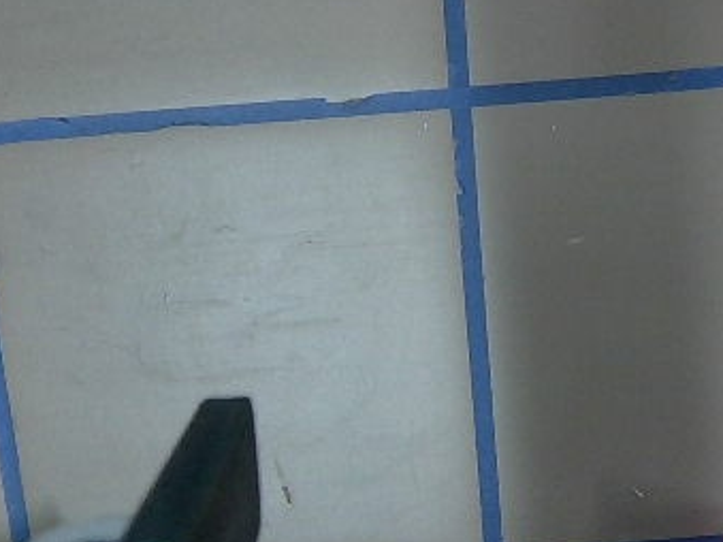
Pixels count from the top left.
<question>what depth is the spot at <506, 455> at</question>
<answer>0.507 meters</answer>
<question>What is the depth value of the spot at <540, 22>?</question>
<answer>0.451 meters</answer>
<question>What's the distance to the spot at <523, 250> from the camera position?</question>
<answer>0.479 meters</answer>
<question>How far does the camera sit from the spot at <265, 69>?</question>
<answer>0.471 meters</answer>
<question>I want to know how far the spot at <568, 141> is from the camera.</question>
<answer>0.464 meters</answer>
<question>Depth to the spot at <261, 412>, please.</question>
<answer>0.515 meters</answer>
